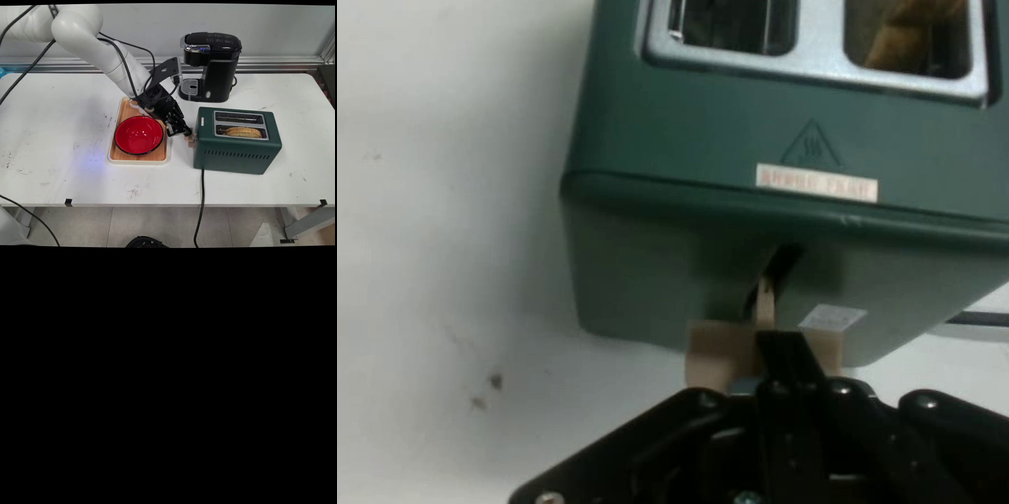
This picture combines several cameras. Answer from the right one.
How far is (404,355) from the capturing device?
310 millimetres

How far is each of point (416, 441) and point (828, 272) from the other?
203mm

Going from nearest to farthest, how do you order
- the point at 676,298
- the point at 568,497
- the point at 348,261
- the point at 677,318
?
the point at 568,497
the point at 676,298
the point at 677,318
the point at 348,261

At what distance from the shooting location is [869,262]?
186 mm

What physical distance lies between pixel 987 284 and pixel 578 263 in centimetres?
12.3

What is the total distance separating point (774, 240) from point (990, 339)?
0.206 m

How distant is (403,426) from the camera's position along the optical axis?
29.9 cm

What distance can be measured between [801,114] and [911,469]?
10.2 cm

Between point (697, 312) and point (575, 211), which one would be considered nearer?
point (575, 211)

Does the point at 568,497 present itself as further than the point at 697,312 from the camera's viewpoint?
No

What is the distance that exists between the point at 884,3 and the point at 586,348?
0.645 ft

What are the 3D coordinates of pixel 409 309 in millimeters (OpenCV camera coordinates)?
(-124, 27, 317)

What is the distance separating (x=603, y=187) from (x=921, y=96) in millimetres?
90

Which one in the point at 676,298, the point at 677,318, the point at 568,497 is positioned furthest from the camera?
the point at 677,318

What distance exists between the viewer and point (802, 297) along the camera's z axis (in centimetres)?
22.2

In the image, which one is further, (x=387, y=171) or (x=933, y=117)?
(x=387, y=171)

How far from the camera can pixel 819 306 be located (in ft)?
0.752

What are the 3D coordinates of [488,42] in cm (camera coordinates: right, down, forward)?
(-10.2, -11.6, 37.2)

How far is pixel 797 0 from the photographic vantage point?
7.62 inches

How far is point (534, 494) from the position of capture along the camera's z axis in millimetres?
105

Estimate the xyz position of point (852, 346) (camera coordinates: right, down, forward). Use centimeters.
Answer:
(7.2, 3.8, 27.4)

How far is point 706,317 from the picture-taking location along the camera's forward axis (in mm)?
258

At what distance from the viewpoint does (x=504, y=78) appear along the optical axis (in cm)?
36.5
